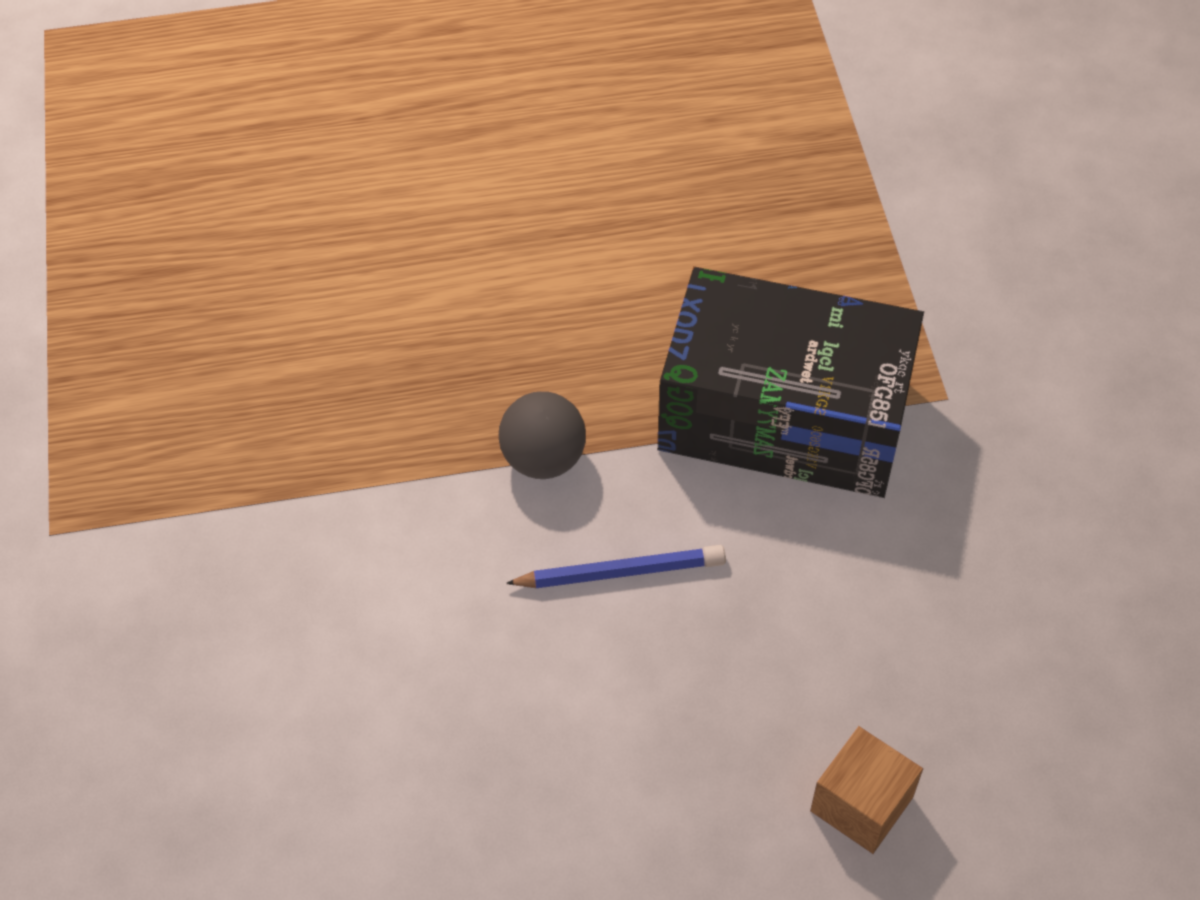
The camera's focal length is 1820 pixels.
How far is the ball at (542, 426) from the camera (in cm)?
87.9
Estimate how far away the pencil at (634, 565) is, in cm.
86.4
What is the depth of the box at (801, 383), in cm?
85.4
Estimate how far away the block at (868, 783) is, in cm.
79.9
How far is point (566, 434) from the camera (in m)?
0.867
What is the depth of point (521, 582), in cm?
85.8
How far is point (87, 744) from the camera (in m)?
0.822
